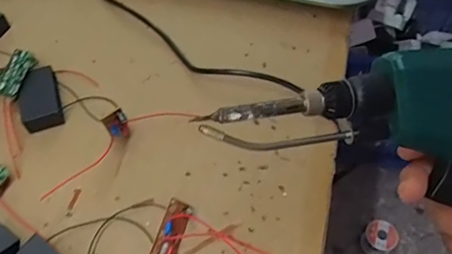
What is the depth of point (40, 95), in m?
0.355
